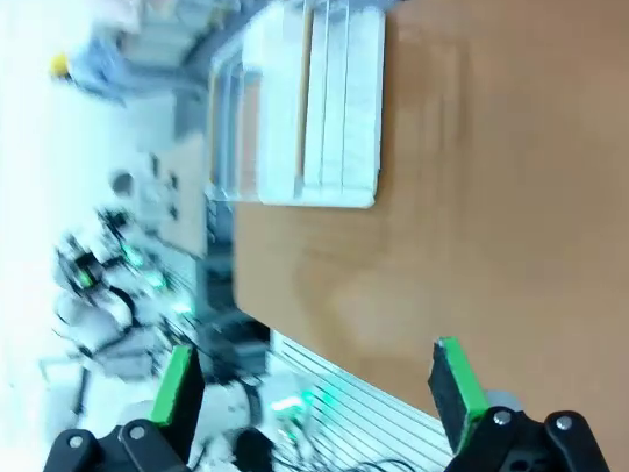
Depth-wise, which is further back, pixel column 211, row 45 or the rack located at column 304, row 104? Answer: pixel column 211, row 45
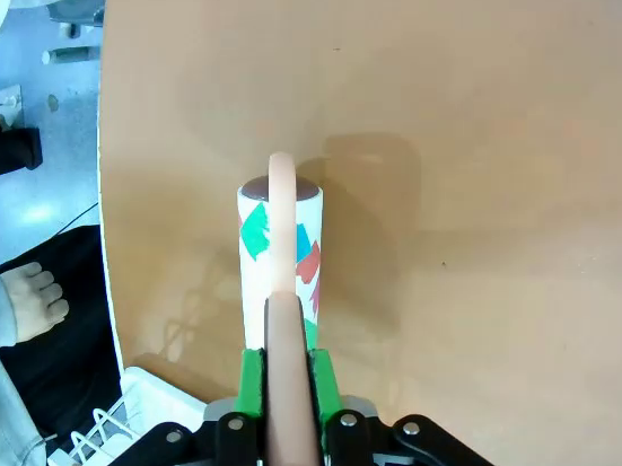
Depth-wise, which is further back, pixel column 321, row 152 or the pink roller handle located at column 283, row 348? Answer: pixel column 321, row 152
